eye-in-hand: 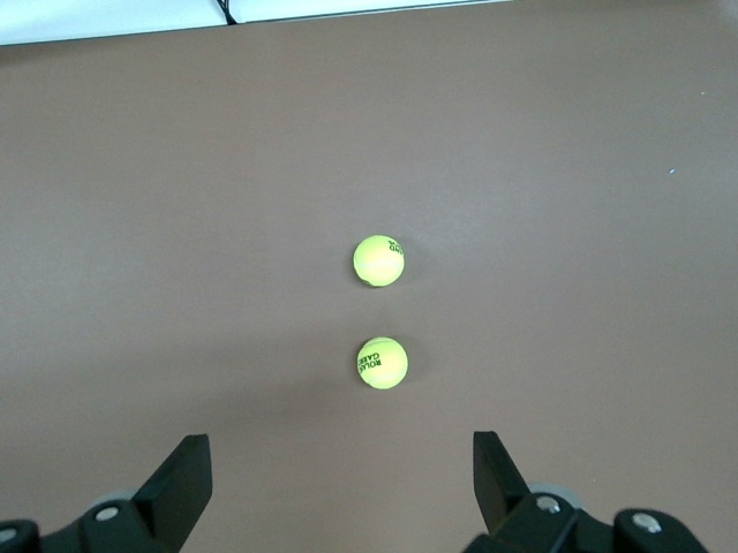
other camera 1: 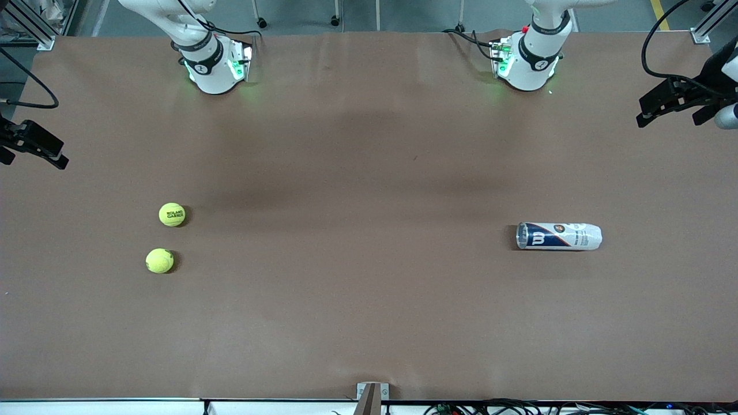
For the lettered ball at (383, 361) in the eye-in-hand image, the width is 7 cm.
